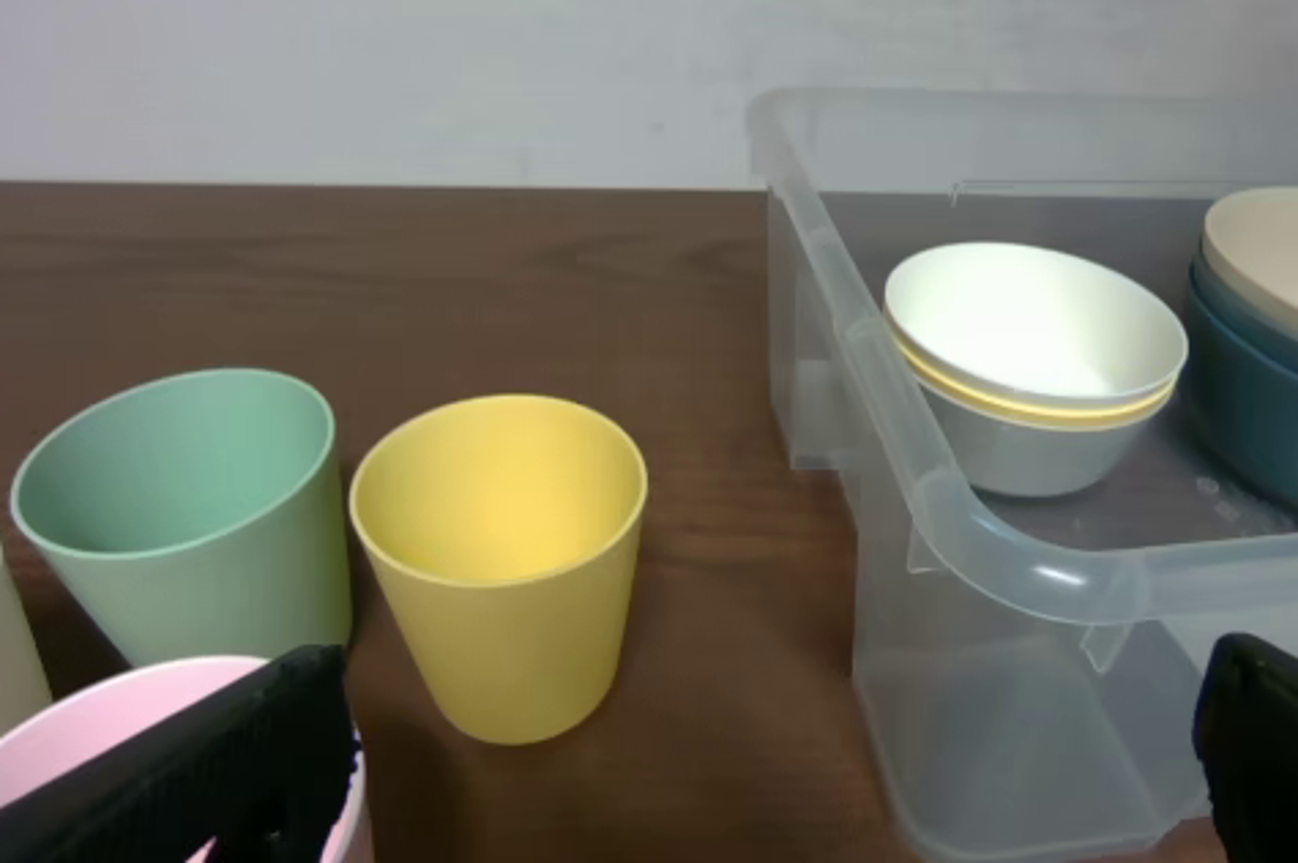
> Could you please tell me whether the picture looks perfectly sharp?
No, it looks a little soft, though the main shapes are still easy to make out.
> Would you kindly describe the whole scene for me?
Several pastel cups, including green, yellow and pink ones, stand on a dark brown wood-grain surface at the left. At the right is a clear plastic bin holding a stack of bowls and some more stacked dishware in blue and beige. Black gripper fingers reach in from the lower corners, and a pale wall is behind everything.
> Need to know how long the yellow cup at <501, 558> is before moving on.
Probably 101 millimeters.
> Determine whether the yellow cup at <501, 558> is narrower than 30 millimeters.
No
> Estimate depth: the yellow cup at <501, 558>.
That's 283 millimeters.
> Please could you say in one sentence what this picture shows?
It shows a gripper's view of colourful cups on a brown wooden surface beside a see-through plastic bin with stacked bowls inside.
